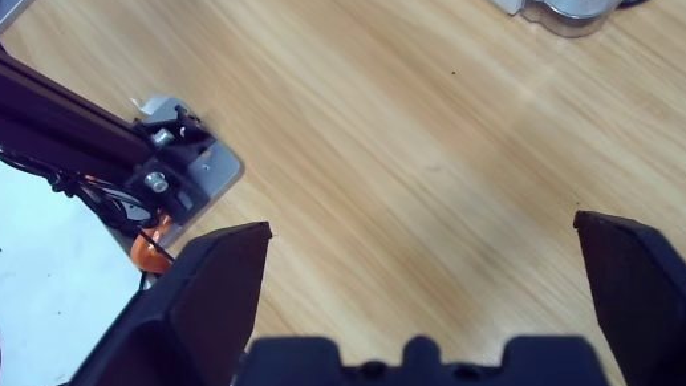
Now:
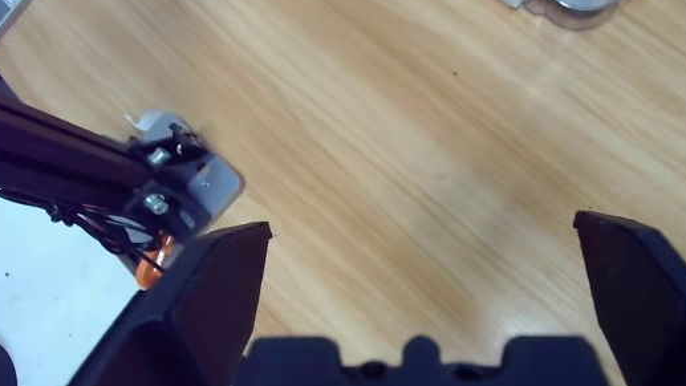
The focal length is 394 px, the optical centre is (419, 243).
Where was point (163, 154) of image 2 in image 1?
[167, 135]
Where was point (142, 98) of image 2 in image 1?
[149, 84]
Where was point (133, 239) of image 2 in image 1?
[131, 216]
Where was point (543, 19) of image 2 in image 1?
[538, 26]
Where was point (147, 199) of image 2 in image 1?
[148, 177]
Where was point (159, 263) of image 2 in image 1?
[156, 240]
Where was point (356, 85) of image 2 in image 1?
[358, 80]
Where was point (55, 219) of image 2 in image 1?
[56, 189]
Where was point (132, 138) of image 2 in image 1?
[136, 120]
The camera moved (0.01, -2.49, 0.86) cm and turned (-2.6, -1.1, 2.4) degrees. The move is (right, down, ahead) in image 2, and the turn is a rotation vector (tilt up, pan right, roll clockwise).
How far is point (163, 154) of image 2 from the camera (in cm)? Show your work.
Same point in image 1: (167, 135)
Lens distortion: small
Corrected for the turn = (167, 135) rotated by (2.6, 1.1, -2.4) degrees = (170, 128)
Parallax in y = 128 - 154 = -26 px
Pixels from centre = 128 - 243 = -115 px
Depth = (focal length · move down - pixels from centre · move ahead) / parallax = (394 · (-2.49) - (-115) · 0.86) / (-26) = (-981.06 - (-98.9)) / (-26) = -882.16 / (-26) = 33.9 cm
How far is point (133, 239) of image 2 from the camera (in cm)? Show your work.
Same point in image 1: (131, 216)
Lens distortion: small
Corrected for the turn = (131, 216) rotated by (2.6, 1.1, -2.4) degrees = (140, 210)
Parallax in y = 210 - 239 = -29 px
Pixels from centre = 210 - 243 = -33 px
Depth = (focal length · move down - pixels from centre · move ahead) / parallax = (394 · (-2.49) - (-33) · 0.86) / (-29) = (-981.06 - (-28.38)) / (-29) = -952.68 / (-29) = 32.9 cm
